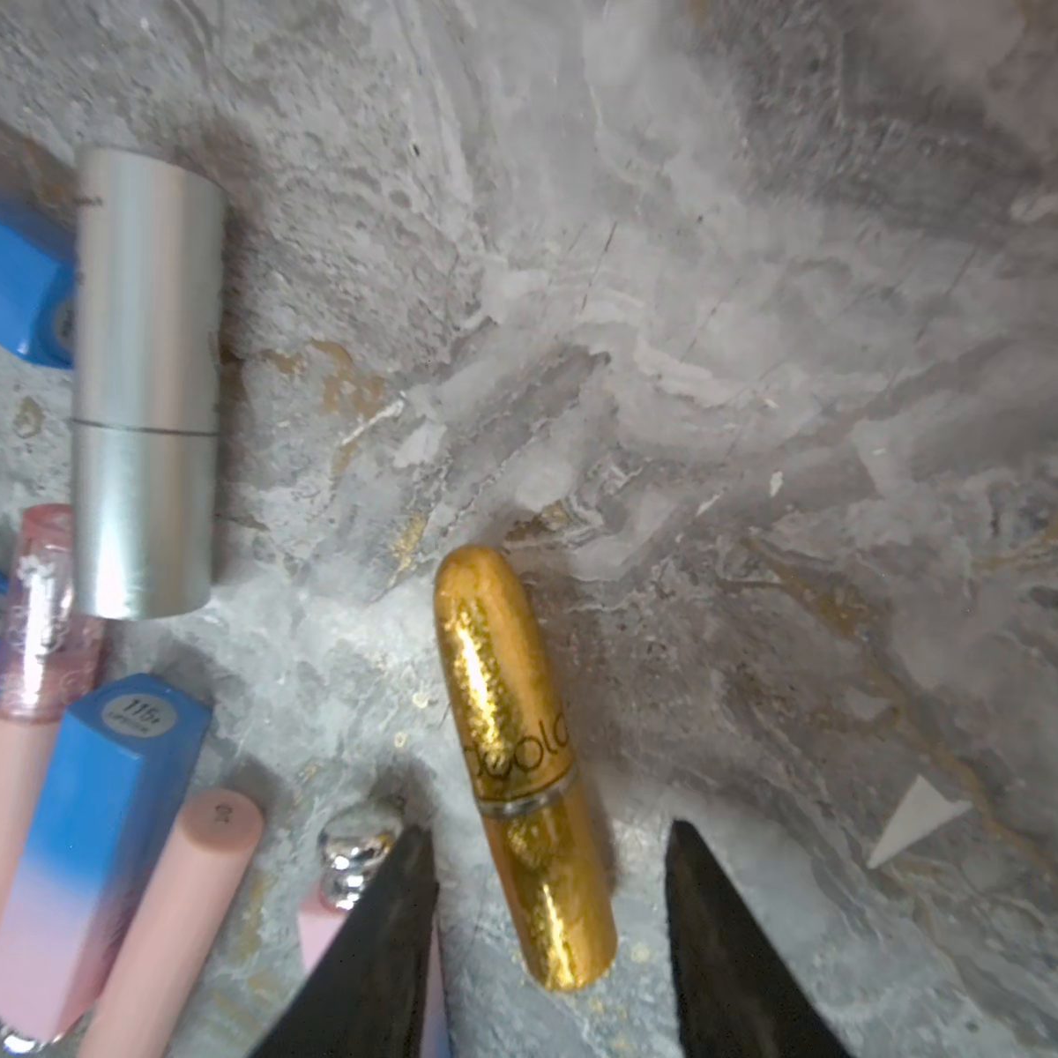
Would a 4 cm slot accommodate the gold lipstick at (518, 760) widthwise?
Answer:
Yes
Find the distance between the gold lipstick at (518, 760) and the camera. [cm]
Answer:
9.6 cm
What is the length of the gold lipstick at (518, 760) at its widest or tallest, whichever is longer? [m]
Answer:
0.073 m
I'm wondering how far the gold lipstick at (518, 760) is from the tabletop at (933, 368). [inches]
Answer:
3.5 in
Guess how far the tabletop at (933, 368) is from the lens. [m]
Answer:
0.096 m
